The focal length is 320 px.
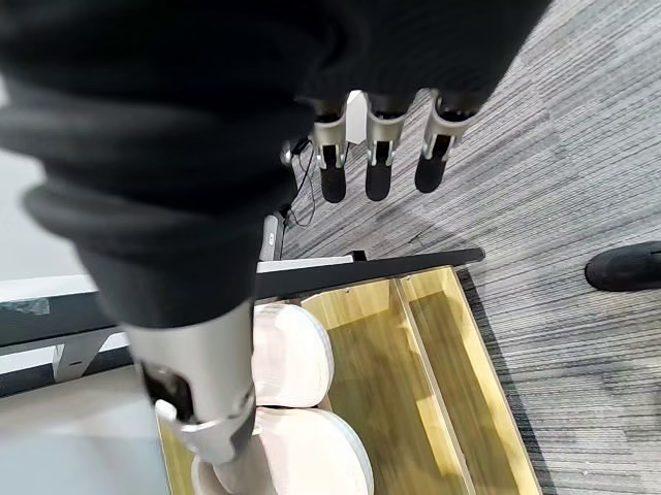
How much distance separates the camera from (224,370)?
63mm

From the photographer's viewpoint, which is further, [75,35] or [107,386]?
[107,386]

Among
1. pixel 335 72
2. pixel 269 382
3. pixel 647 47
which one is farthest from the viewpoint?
pixel 647 47

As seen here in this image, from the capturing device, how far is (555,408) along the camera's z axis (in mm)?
521

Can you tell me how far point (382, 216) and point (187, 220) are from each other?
0.712 metres

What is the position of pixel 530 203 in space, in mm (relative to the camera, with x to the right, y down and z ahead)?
(352, -97, 528)

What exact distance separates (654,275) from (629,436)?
24.0 cm

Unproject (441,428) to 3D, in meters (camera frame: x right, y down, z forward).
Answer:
(0.148, 0.193, 0.376)

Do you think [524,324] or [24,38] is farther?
[524,324]

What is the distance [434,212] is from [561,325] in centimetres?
28.3

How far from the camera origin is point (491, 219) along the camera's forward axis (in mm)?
569

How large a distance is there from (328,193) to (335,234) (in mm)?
655

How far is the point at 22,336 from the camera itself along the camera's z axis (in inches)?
6.34

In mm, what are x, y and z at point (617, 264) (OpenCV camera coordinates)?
(418, 2, 444)

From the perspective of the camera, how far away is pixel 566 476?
514 mm

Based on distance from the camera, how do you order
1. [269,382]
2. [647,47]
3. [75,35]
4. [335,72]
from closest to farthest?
1. [75,35]
2. [335,72]
3. [269,382]
4. [647,47]

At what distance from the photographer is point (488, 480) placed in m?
0.502

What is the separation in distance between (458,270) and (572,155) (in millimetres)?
249

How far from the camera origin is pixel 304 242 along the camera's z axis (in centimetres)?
91.9

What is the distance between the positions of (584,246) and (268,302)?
49.7cm

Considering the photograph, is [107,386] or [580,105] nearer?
[107,386]

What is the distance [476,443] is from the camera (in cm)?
51.1

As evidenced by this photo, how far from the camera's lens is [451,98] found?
103 millimetres
